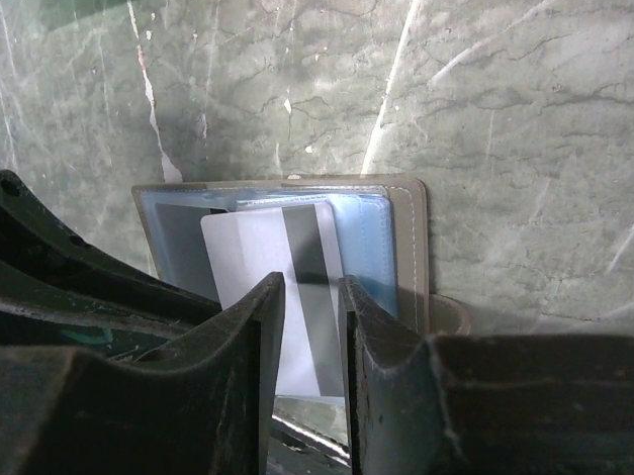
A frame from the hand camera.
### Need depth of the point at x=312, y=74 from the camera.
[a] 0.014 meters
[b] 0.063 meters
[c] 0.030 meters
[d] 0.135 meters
d

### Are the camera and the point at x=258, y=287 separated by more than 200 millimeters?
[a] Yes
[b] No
b

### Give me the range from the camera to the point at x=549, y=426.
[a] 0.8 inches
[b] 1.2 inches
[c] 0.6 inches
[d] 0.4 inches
b

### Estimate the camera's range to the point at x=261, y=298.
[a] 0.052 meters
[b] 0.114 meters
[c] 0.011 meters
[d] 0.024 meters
b

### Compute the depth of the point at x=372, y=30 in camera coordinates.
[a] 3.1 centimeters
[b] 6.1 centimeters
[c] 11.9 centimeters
c

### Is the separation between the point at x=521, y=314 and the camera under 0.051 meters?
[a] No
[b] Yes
a

